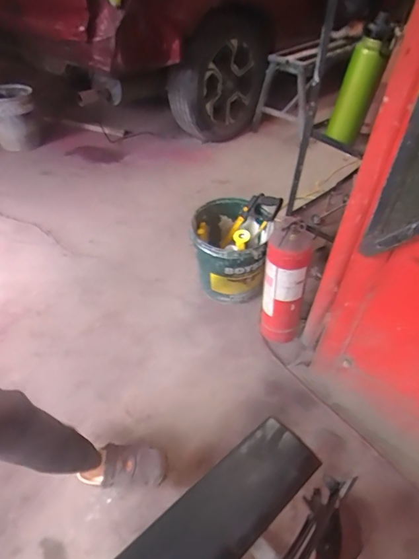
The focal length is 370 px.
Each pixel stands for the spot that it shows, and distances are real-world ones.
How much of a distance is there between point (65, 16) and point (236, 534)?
2.194 metres

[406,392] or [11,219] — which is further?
[11,219]

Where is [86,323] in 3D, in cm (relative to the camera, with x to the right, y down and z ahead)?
(-45.9, 16.5, 139.7)

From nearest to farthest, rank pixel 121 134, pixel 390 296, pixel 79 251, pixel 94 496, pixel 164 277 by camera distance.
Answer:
pixel 390 296, pixel 94 496, pixel 164 277, pixel 79 251, pixel 121 134

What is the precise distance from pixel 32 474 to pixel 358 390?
36.65 inches

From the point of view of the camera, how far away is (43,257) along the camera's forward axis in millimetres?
1660

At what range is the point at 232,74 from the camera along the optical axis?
207.6 centimetres

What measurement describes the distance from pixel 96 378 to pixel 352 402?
2.666 feet

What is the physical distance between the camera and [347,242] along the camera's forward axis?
1.017 meters

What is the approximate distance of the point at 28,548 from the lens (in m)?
0.894

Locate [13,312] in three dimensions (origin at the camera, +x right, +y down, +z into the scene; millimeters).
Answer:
(-749, 128, 1426)

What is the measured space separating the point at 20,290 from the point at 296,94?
177.7 centimetres

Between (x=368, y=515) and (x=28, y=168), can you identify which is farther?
(x=28, y=168)

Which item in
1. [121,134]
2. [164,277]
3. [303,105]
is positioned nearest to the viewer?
[164,277]

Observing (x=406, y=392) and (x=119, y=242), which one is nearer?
(x=406, y=392)

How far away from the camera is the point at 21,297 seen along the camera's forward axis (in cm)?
148.8

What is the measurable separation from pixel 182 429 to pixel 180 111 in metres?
1.771

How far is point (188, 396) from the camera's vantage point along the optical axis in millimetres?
1196

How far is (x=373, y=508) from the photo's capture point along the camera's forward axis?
3.232 ft

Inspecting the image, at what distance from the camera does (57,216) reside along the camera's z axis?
74.52 inches

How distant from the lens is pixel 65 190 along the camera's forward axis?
6.812 feet

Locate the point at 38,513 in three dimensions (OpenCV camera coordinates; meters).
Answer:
(-0.430, 0.588, 0.940)

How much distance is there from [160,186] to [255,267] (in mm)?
891
